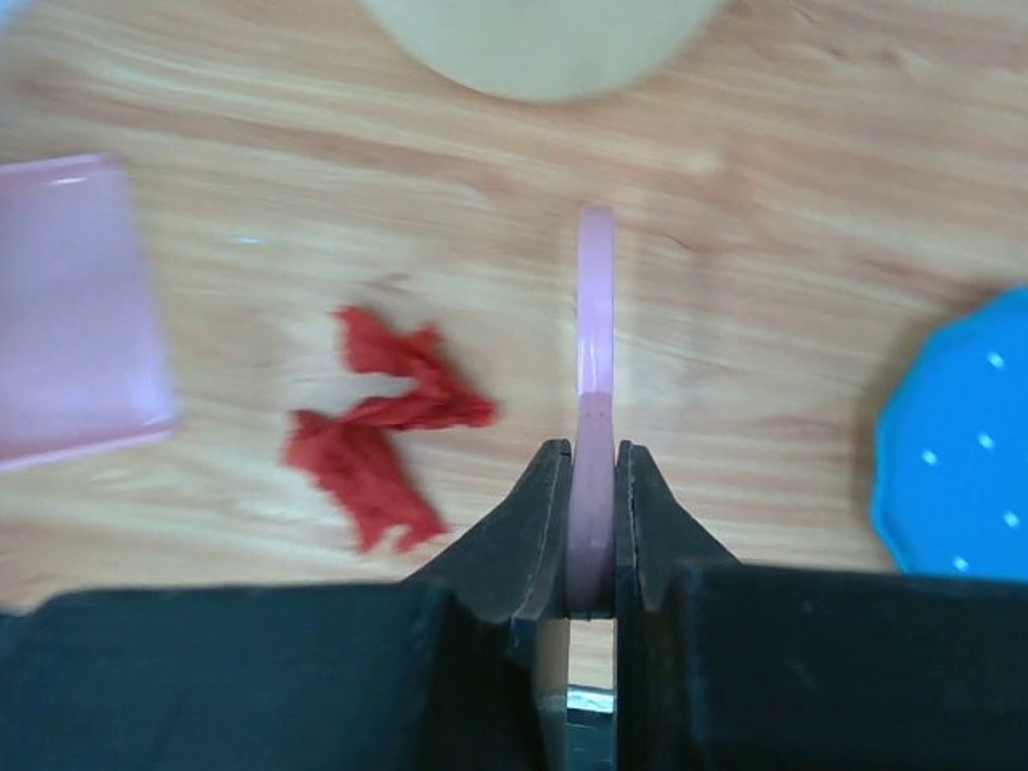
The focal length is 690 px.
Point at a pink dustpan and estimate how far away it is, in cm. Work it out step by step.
Pixel: (42, 362)
Edge pixels: (10, 167), (48, 460)
Size in pixels = sqrt((48 - 10)^2 + (460 - 167)^2) = 295 px
Real size ≈ 14.9 cm
Depth = focal length * real size / size in pixels = 690 * 14.9 / 295 = 34.9 cm
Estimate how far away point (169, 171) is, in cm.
34.7
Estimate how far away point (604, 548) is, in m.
0.112
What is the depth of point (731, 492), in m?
0.378
